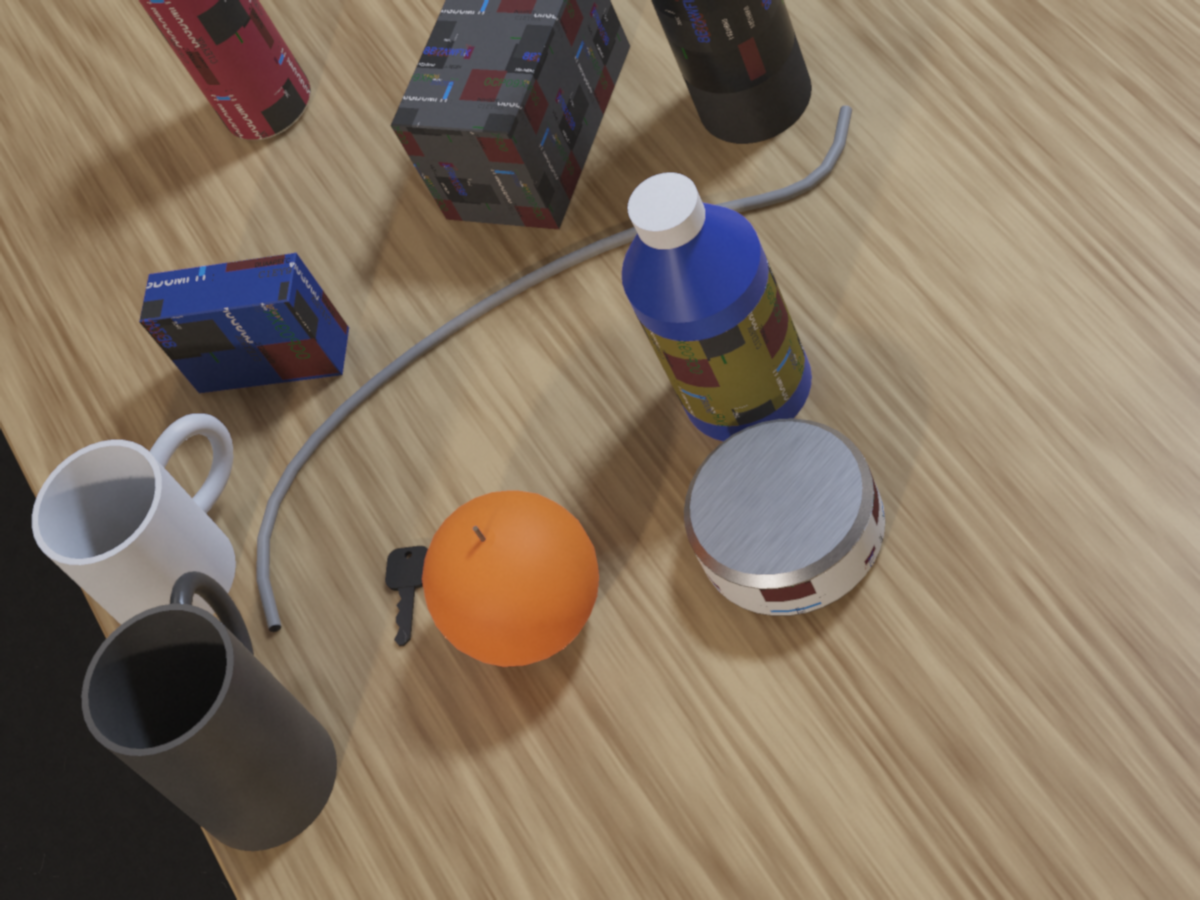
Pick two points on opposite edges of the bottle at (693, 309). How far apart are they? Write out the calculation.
Real size ≈ 6.1 cm
Edges: (644, 330), (774, 276)
Size in the image = √((774 - 644)² + (330 - 276)²) = 141 px
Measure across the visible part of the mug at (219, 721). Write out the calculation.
Real size ≈ 6.9 cm
Edges: (147, 781), (274, 677)
Size in the image = √((274 - 147)² + (781 - 677)²) = 164 px
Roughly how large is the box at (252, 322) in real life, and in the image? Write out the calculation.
Real size ≈ 9.3 cm
Edges: (151, 336), (337, 311)
Size in the image = √((337 - 151)² + (336 - 311)²) = 188 px
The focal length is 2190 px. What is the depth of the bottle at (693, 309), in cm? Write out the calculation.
Depth = focal length · real size / size in the image = 2190 · 6.1 / 141 = 94.7 cm
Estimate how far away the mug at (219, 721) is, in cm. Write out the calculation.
Depth = focal length · real size / size in the image = 2190 · 6.9 / 164 = 92.1 cm
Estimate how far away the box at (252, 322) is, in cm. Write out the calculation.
Depth = focal length · real size / size in the image = 2190 · 9.3 / 188 = 108.3 cm
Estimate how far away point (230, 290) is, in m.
1.071
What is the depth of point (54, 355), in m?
1.179
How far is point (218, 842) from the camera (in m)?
0.991
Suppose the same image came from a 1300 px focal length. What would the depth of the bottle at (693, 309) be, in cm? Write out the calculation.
Depth = focal length · real size / size in the image = 1300 · 6.1 / 141 = 56.2 cm
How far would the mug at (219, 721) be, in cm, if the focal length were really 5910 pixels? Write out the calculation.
Depth = focal length · real size / size in the image = 5910 · 6.9 / 164 = 248.7 cm
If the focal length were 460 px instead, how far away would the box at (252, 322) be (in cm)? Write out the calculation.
Depth = focal length · real size / size in the image = 460 · 9.3 / 188 = 22.8 cm
